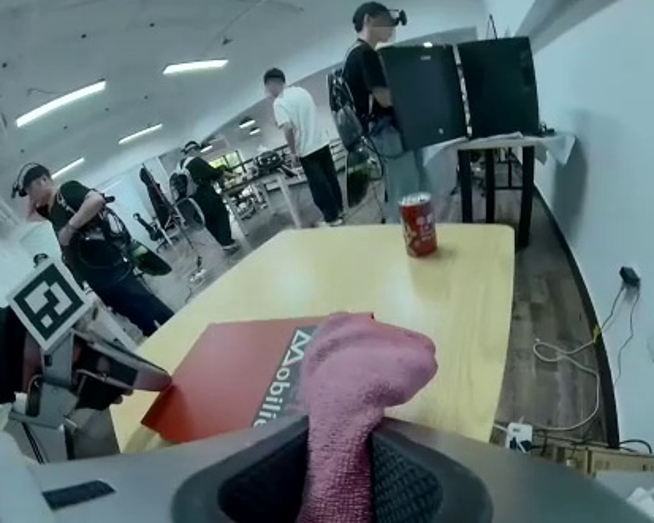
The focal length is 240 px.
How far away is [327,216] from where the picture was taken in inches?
109.85

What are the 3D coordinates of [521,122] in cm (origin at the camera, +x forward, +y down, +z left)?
(92.0, -72.9, -94.6)

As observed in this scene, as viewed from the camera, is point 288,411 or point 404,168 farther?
point 404,168

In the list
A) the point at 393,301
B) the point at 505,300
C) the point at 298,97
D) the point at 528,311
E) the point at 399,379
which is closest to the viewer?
the point at 399,379

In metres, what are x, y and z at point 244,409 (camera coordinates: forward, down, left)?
(0.185, 0.131, 0.076)

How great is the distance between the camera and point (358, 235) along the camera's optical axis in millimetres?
516

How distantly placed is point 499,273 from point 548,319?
3.637ft

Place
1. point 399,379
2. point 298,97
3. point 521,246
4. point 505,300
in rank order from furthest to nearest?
point 298,97
point 521,246
point 505,300
point 399,379

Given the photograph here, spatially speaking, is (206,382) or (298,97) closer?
(206,382)

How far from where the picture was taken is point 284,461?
63 millimetres

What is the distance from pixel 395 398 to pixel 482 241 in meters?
0.350

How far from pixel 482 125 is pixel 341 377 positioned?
4.736 feet

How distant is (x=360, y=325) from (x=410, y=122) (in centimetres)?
115.8

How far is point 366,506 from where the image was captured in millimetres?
62

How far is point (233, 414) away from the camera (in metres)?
0.184

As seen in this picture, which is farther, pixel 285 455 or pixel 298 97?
pixel 298 97

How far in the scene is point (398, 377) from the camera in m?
0.094

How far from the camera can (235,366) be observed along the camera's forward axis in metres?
0.240

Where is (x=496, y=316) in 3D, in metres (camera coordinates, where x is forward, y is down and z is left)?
(0.218, 0.055, -0.183)

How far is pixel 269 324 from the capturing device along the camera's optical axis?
28.6 cm

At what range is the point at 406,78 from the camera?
918 mm

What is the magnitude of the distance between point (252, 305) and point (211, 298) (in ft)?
0.499

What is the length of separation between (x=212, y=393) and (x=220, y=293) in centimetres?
31.9
